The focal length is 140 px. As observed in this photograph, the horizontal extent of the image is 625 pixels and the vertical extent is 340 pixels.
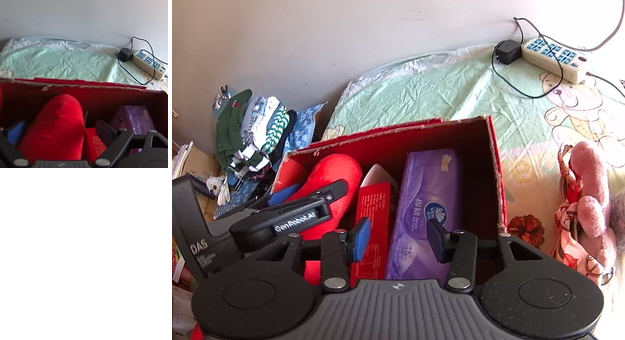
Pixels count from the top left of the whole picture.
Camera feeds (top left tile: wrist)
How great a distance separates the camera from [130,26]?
53.9cm

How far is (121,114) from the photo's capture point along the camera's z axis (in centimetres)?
21.0

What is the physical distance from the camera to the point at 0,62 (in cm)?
35.1

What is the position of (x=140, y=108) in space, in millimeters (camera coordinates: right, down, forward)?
(98, 40, 223)

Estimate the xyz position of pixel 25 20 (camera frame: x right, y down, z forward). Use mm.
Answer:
(-210, -242, 447)

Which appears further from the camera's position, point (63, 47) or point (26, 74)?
point (63, 47)

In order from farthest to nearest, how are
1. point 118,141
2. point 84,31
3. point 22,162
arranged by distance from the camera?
point 84,31 → point 118,141 → point 22,162

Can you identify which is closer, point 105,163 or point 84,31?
point 105,163

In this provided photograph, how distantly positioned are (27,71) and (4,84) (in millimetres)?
213

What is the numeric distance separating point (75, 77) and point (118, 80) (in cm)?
13.9

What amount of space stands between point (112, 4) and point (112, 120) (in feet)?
1.44

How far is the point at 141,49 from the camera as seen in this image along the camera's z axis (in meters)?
0.60

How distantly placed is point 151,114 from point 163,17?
0.51 meters

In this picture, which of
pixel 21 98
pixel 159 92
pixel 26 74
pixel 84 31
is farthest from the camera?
pixel 84 31

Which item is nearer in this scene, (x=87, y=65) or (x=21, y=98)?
(x=21, y=98)

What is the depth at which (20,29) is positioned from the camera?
1.528 feet

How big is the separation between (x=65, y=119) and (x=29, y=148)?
4.8 centimetres

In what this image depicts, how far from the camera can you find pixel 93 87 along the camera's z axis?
18.8cm

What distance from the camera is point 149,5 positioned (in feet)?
1.56

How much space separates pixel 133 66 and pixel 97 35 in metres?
0.19

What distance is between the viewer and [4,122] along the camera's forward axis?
0.16m

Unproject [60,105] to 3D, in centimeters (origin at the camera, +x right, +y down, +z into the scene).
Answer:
(-2.5, 2.3, 14.4)

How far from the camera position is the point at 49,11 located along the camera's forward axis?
445 millimetres
